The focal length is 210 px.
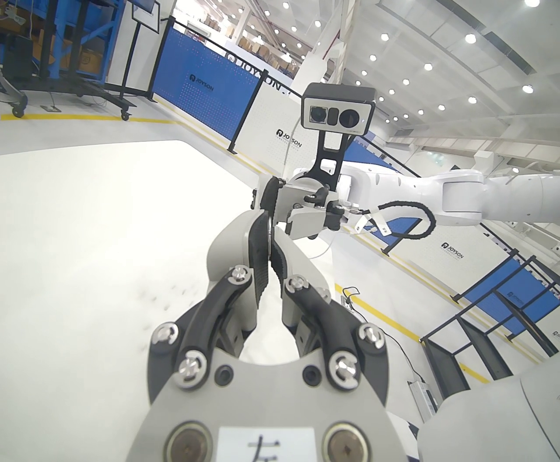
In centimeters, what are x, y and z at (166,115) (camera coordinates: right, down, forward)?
(-156.0, -170.4, 299.3)

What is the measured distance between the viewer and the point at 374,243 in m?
3.753

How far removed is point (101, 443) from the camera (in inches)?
5.48

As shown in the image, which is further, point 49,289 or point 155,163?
point 155,163

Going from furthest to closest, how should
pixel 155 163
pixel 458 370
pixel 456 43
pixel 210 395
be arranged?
pixel 456 43, pixel 458 370, pixel 155 163, pixel 210 395

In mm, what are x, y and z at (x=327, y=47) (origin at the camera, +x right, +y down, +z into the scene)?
(1318, -4347, 4724)

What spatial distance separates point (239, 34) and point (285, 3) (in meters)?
1.409

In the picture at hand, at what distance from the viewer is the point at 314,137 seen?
309.7cm

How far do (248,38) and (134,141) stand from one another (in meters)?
6.118

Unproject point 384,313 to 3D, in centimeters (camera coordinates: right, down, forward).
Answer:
(117.7, 85.9, 214.3)

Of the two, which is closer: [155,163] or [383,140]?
[155,163]

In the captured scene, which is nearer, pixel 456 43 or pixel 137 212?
pixel 137 212

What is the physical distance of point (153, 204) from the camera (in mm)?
363

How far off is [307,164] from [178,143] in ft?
9.625

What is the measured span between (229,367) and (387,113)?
26.370 feet

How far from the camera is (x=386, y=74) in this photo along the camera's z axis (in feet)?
18.027

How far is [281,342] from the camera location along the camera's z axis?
305mm

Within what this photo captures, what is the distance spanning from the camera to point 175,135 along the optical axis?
8.618 ft

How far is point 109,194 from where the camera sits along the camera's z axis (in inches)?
12.74

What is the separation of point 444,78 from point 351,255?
4.855m

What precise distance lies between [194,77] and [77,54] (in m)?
1.547

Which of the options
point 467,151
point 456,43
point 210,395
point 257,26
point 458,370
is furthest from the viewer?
point 257,26

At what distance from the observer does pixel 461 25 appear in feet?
9.713
